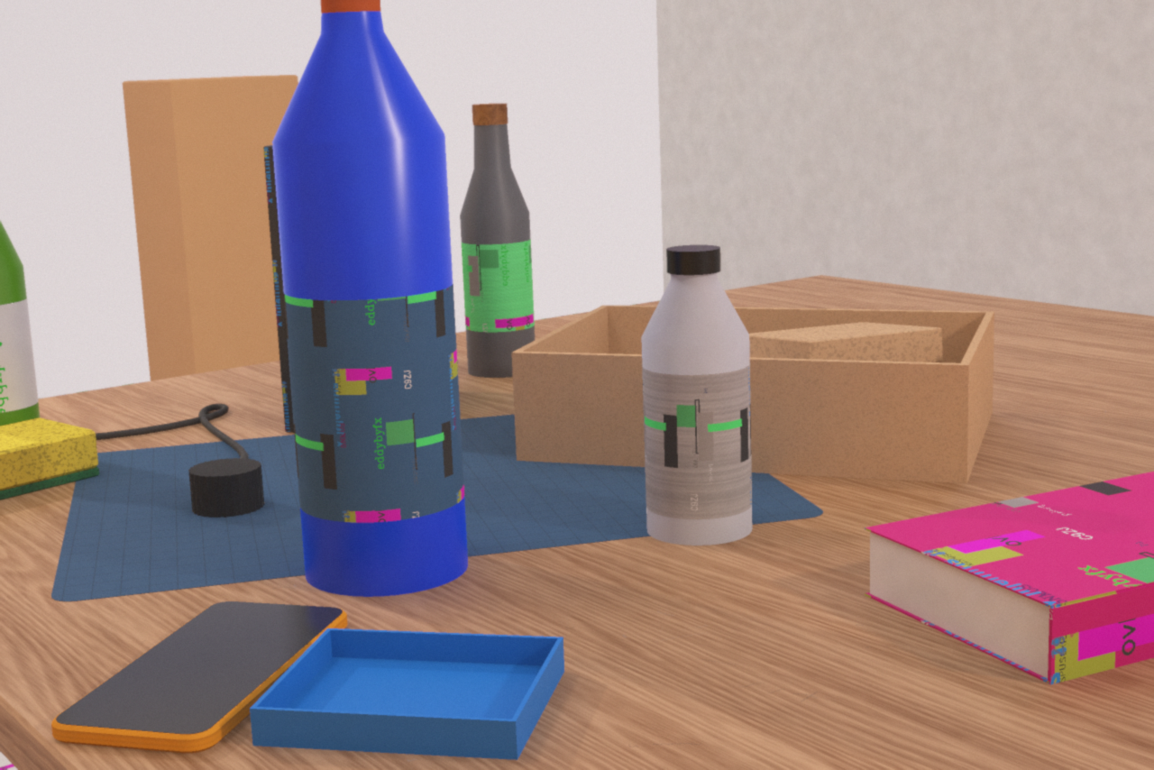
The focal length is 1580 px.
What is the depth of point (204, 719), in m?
0.654
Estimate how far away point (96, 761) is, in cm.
63.7
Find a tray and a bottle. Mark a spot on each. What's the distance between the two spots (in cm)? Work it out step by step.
Tray: pixel (412, 688), depth ≈ 69.1 cm
Bottle: pixel (370, 317), depth ≈ 78.9 cm
Gap in the image plane ≈ 16.9 cm
Depth gap = 78.9 - 69.1 = 9.8 cm
Straight-line distance = √(gap in the image plane² + depth gap²) = √(16.9² + 9.8²) = 19.5 cm
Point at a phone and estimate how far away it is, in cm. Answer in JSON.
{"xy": [196, 679], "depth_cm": 69.7}
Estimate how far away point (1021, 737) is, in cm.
62.8
